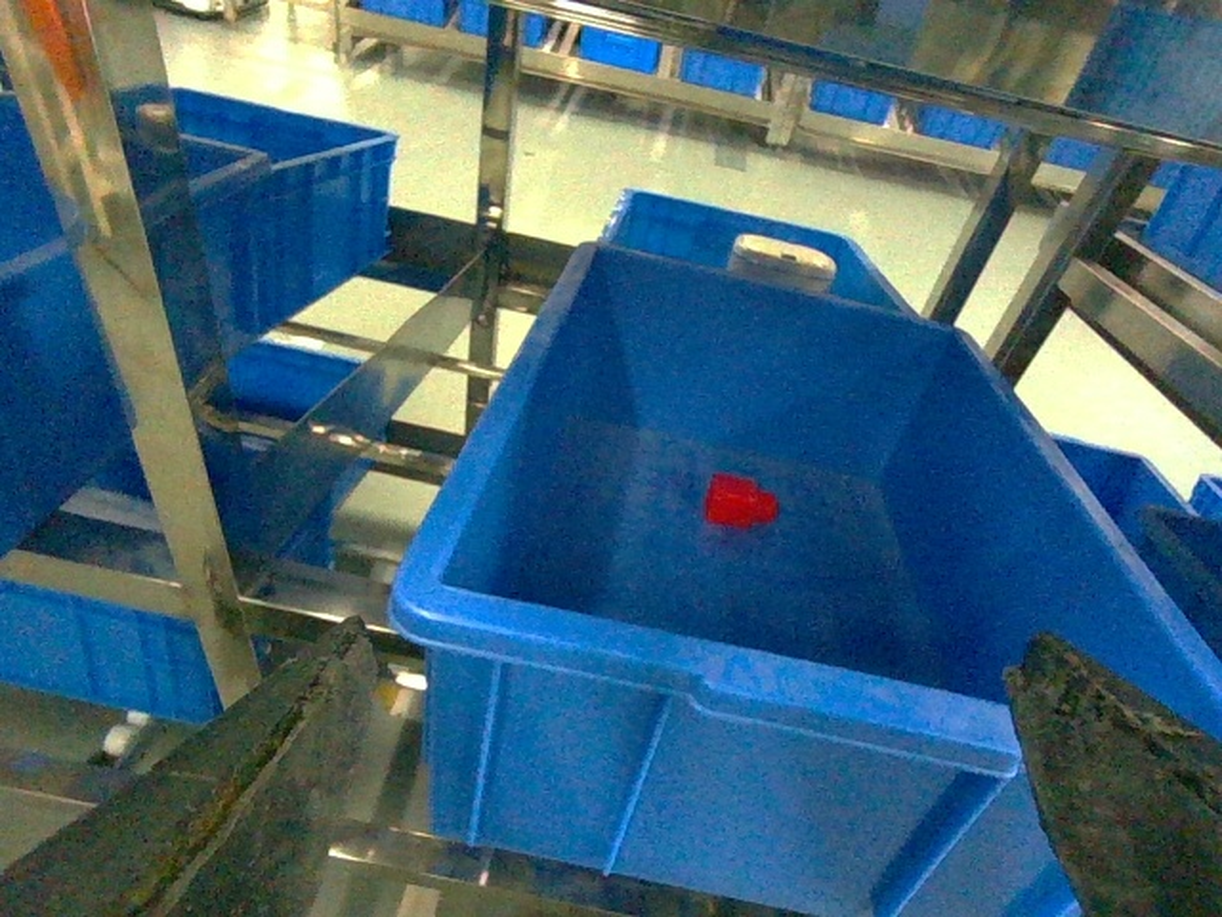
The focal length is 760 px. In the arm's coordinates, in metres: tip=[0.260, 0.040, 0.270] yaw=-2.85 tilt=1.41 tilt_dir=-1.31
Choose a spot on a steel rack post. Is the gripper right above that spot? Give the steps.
Steel rack post: pixel (144, 344)
Going straight down, the gripper lands: below the image
Error right in the image ≈ -0.222 m
Error up in the image ≈ 0.249 m
Image right, in the arm's axes = (cos(yaw), sin(yaw)) = (cos(-2.85), sin(-2.85)) = (-0.958, -0.287)
Image up, in the arm's axes = (-sin(yaw), cos(yaw)) = (0.287, -0.958)
Move = error right × image right + error up × image up = -0.222 × (-0.958, -0.287) + 0.249 × (0.287, -0.958) = (0.284, -0.175) m
Target = tip + move = (0.260, 0.040) + (0.284, -0.175) = (0.544, -0.135) m
Distance to move = √(0.284² + (-0.175)²) = 0.334 m
Lined up (within 0.02 m)? 0.334 ≥ 0.02, so no
